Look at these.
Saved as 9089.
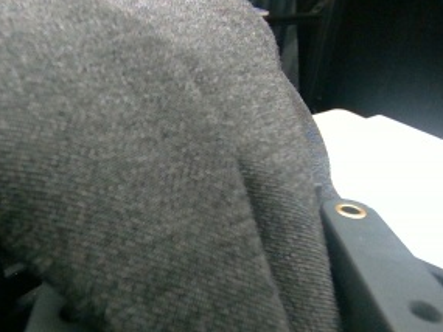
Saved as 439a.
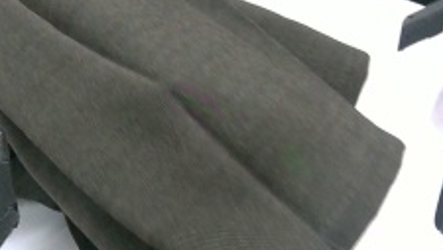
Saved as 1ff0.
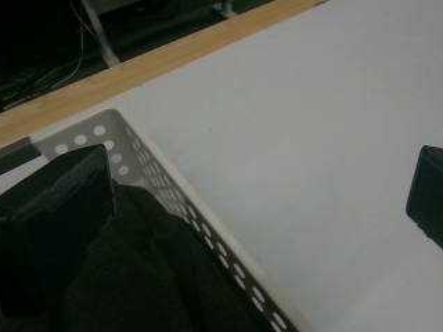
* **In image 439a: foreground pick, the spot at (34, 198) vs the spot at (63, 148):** spot at (63, 148)
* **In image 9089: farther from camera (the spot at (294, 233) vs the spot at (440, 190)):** spot at (440, 190)
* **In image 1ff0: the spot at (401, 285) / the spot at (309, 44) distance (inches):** 13
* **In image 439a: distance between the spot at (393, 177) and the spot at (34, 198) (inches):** 7
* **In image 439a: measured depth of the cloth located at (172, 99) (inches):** 5
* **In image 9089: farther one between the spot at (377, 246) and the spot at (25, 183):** spot at (377, 246)
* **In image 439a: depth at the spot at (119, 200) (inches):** 4
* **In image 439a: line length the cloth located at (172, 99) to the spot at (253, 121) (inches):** 1
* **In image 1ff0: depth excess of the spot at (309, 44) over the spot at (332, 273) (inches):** 8
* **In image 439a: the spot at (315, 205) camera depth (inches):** 5
